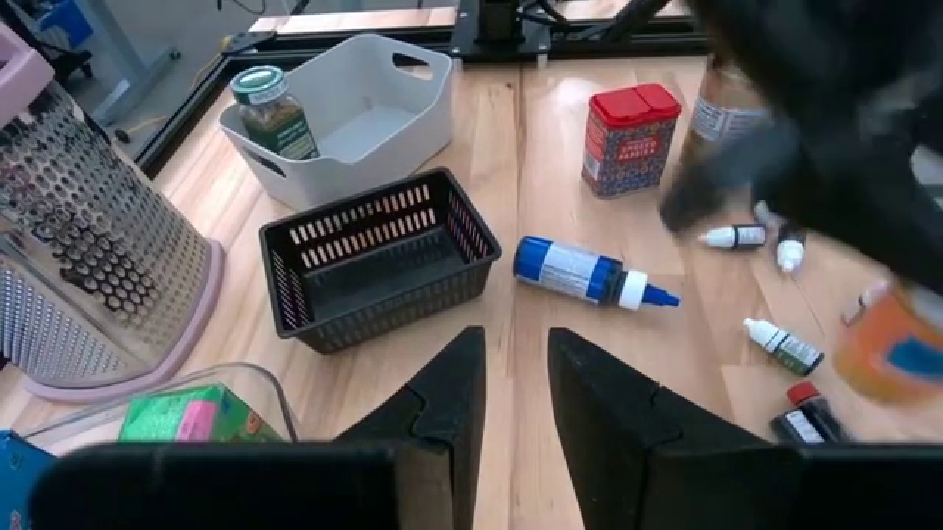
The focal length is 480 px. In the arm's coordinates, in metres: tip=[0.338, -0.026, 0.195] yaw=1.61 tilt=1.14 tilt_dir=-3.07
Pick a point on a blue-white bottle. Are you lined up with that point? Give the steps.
Blue-white bottle: pixel (582, 273)
Going straight down, the gripper lands: below the picture
Offset right in the picture ≈ 0.056 m
Offset up in the picture ≈ 0.176 m
Picture right, in the arm's axes = (cos(yaw), sin(yaw)) = (cos(1.61), sin(1.61)) = (-0.039, 0.999)
Picture up, in the arm's axes = (-sin(yaw), cos(yaw)) = (-0.999, -0.039)
Move = offset right * picture right + offset up * picture up = 0.056 * (-0.039, 0.999) + 0.176 * (-0.999, -0.039) = (-0.178, 0.049) m
New position = tip + move = (0.338, -0.026) + (-0.178, 0.049) = (0.160, 0.023) m
Length of the move = sqrt((-0.178)^2 + 0.049^2) = 0.185 m
Lined up (within 0.02 m)? 0.185 >= 0.02, so no
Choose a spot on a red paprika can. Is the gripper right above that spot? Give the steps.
Red paprika can: pixel (632, 136)
Going straight down, the gripper lands: below the picture
Offset right in the picture ≈ 0.110 m
Offset up in the picture ≈ 0.290 m
Picture right, in the arm's axes = (cos(yaw), sin(yaw)) = (cos(1.61), sin(1.61)) = (-0.039, 0.999)
Picture up, in the arm's axes = (-sin(yaw), cos(yaw)) = (-0.999, -0.039)
Move = offset right * picture right + offset up * picture up = 0.110 * (-0.039, 0.999) + 0.290 * (-0.999, -0.039) = (-0.294, 0.099) m
New position = tip + move = (0.338, -0.026) + (-0.294, 0.099) = (0.044, 0.073) m
Length of the move = sqrt((-0.294)^2 + 0.099^2) = 0.310 m
Lined up (within 0.02 m)? 0.310 >= 0.02, so no
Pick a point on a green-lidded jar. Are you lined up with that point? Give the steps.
Green-lidded jar: pixel (273, 109)
Going straight down, the gripper lands: below the picture
Offset right in the picture ≈ -0.192 m
Offset up in the picture ≈ 0.324 m
Picture right, in the arm's axes = (cos(yaw), sin(yaw)) = (cos(1.61), sin(1.61)) = (-0.039, 0.999)
Picture up, in the arm's axes = (-sin(yaw), cos(yaw)) = (-0.999, -0.039)
Move = offset right * picture right + offset up * picture up = -0.192 * (-0.039, 0.999) + 0.324 * (-0.999, -0.039) = (-0.316, -0.204) m
New position = tip + move = (0.338, -0.026) + (-0.316, -0.204) = (0.022, -0.230) m
Length of the move = sqrt((-0.316)^2 + (-0.204)^2) = 0.376 m
Lined up (within 0.02 m)? 0.376 >= 0.02, so no
